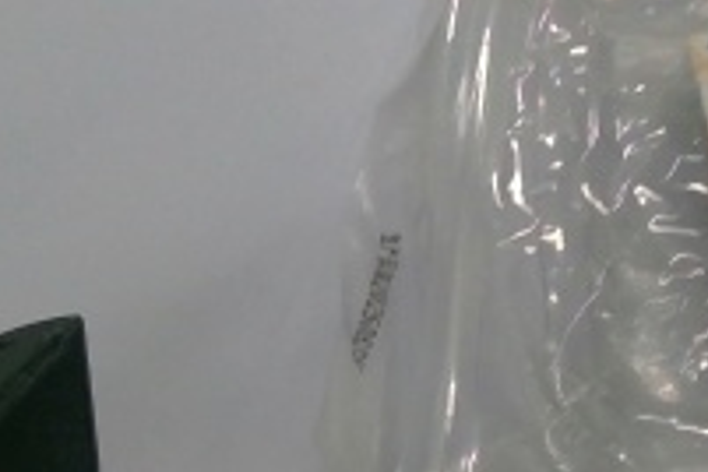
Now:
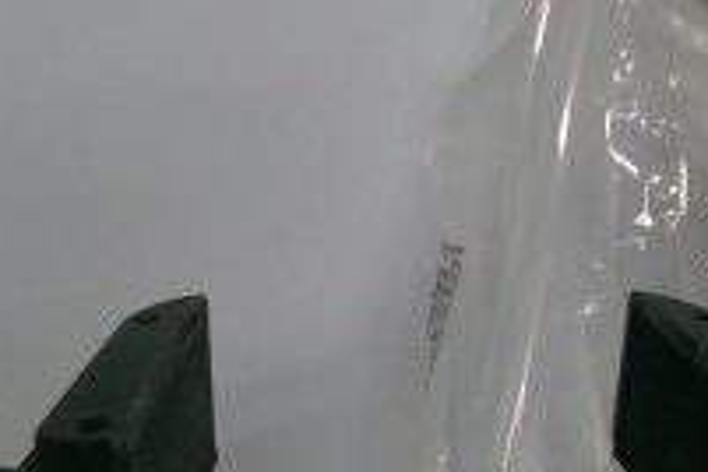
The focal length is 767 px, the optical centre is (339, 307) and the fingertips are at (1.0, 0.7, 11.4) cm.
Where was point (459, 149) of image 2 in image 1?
[392, 149]
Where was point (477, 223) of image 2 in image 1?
[406, 210]
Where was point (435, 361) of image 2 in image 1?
[375, 337]
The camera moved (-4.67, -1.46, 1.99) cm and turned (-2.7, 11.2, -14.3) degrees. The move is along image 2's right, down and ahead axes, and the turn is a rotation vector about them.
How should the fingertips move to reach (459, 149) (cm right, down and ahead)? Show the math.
Match in image 1: (392, 149)
Lens distortion: small
Without the rotation = (392, 149) rotated by (2.7, -11.2, 14.3) degrees = (285, 111)
Disparity in x = 285 − 459 = -174 px
Pixels from centre = 285 − 339 = -54 px
Depth = (focal length × move right − pixels from centre × move ahead) / disparity = (767 × (-4.67) − (-54) × 1.99) / (-174) = (-3581.89 − (-107.46)) / (-174) = -3474.43 / (-174) = 20.0 cm
Right of the camera = (x − centre x) × depth / focal length = (459 − 339) × 20.0 / 767 = 3.1 cm
Down from the camera = (y − centre y) × depth / focal length = (149 − 307) × 20.0 / 767 = -4.1 cm
From the fingertips = (right, down, depth) − fingertips = (3.1, -4.1, 20.0) − (1.0, 0.7, 11.4) = (2.1, -4.8, 8.6) cm
Between the fingers? no
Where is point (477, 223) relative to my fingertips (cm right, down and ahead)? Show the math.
Match in image 1: (406, 210)
Lens distortion: small
Without the rotation = (406, 210) rotated by (2.7, -11.2, 14.3) degrees = (284, 174)
Disparity in x = 284 − 477 = -193 px
Pixels from centre = 284 − 339 = -55 px
Depth = (focal length × move right − pixels from centre × move ahead) / disparity = (767 × (-4.67) − (-55) × 1.99) / (-193) = (-3581.89 − (-109.45)) / (-193) = -3472.44 / (-193) = 18.0 cm
Right of the camera = (x − centre x) × depth / focal length = (477 − 339) × 18.0 / 767 = 3.2 cm
Down from the camera = (y − centre y) × depth / focal length = (223 − 307) × 18.0 / 767 = -2.0 cm
From the fingertips = (right, down, depth) − fingertips = (3.2, -2.0, 18.0) − (1.0, 0.7, 11.4) = (2.2, -2.7, 6.6) cm
Between the fingers? no
